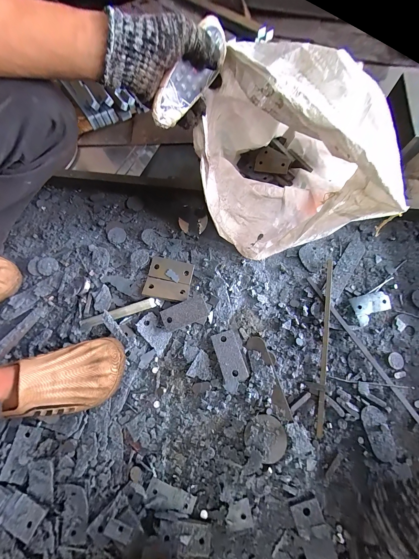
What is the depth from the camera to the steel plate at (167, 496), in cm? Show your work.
Edges: (146, 491), (194, 507)
True size across the line of sight ~ 8.9 cm
Apparent size = sqrt((194 - 146)**2 + (507 - 491)**2) = 51 px
Focal length ~ 240 px
Depth = focal length * true size / apparent size = 240 * 8.9 / 51 = 41.9 cm
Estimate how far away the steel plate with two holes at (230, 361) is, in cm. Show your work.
Edges: (219, 333), (236, 392)
True size across the line of sight ~ 12.7 cm
Apparent size = sqrt((236 - 219)**2 + (392 - 333)**2) = 61 px
Depth = focal length * true size / apparent size = 240 * 12.7 / 61 = 50.0 cm
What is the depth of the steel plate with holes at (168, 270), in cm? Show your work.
Edges: (150, 265), (192, 276)
True size across the line of sight ~ 10.1 cm
Apparent size = sqrt((192 - 150)**2 + (276 - 265)**2) = 43 px
Depth = focal length * true size / apparent size = 240 * 10.1 / 43 = 56.4 cm
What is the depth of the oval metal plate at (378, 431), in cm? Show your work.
Edges: (369, 405), (388, 463)
True size across the line of sight ~ 11.4 cm
Apparent size = sqrt((388 - 369)**2 + (463 - 405)**2) = 61 px
Depth = focal length * true size / apparent size = 240 * 11.4 / 61 = 44.9 cm
